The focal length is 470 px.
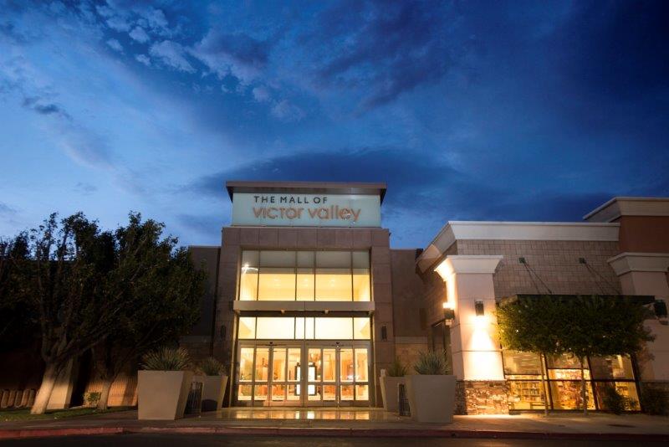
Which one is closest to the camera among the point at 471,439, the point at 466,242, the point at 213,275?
the point at 471,439

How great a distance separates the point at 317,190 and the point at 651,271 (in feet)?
46.9

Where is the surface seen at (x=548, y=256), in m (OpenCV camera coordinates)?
(8.19, 1.27, 17.95)

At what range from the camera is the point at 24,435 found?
10898 millimetres

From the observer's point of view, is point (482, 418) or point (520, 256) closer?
point (482, 418)

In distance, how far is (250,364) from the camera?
20.8 meters

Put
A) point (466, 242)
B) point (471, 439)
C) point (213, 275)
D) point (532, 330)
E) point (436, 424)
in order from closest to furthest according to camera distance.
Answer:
point (471, 439) → point (436, 424) → point (532, 330) → point (466, 242) → point (213, 275)

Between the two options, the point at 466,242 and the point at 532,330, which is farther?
the point at 466,242

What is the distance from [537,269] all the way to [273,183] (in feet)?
41.1

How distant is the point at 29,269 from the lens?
15.8 meters

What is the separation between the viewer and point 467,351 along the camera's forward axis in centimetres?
1633

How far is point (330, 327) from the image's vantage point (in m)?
21.7

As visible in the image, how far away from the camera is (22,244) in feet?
56.7

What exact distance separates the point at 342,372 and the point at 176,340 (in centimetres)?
727

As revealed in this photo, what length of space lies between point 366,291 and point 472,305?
664 centimetres

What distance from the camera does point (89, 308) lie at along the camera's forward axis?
15.3m

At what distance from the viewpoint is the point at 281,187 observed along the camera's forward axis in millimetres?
23047

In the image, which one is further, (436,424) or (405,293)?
(405,293)

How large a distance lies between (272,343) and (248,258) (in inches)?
165

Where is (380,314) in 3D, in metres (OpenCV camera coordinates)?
(2.08, 4.13, 21.33)

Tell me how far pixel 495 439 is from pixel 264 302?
12282 mm

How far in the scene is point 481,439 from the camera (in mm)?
10672

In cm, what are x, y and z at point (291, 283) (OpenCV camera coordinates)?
(-204, 283, 2214)
